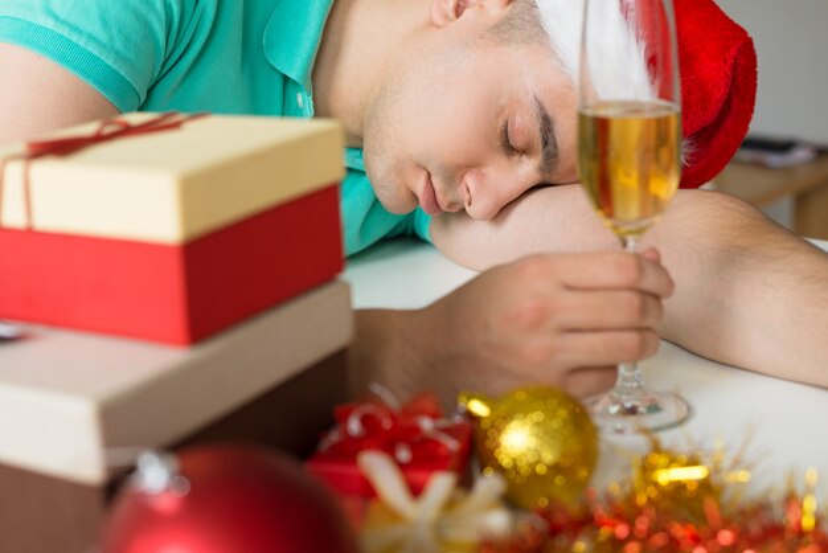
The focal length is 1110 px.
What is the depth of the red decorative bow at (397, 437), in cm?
66.2
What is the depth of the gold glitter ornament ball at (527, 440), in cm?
69.0
